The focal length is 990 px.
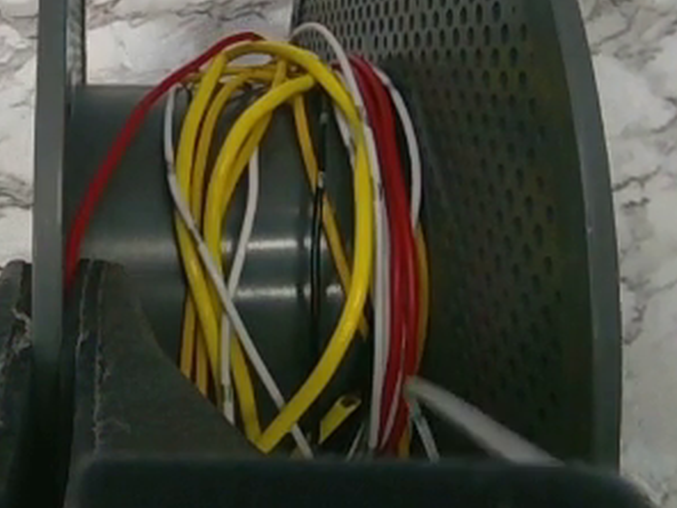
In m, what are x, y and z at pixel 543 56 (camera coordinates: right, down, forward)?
(0.026, -0.026, 0.135)

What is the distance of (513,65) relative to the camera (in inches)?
5.60

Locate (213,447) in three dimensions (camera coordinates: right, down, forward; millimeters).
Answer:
(-10, 15, 81)

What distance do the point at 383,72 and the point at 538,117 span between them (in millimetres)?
51

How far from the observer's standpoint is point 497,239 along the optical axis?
5.78 inches

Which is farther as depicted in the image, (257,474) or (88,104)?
(88,104)

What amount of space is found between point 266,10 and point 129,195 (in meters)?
0.183

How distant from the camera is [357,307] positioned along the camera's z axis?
15.9cm

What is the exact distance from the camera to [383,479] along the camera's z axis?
3.6 centimetres

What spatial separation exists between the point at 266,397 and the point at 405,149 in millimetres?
47

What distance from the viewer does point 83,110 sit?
0.162m

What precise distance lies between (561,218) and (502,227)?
15 mm

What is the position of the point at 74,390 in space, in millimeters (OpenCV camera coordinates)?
(-25, 13, 93)

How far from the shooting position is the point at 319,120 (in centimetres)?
17.6

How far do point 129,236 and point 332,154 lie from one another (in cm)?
3.7

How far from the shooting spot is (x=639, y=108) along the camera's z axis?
0.325 metres

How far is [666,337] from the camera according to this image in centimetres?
32.2

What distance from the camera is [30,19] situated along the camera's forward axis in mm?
334

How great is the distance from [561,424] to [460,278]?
30 millimetres
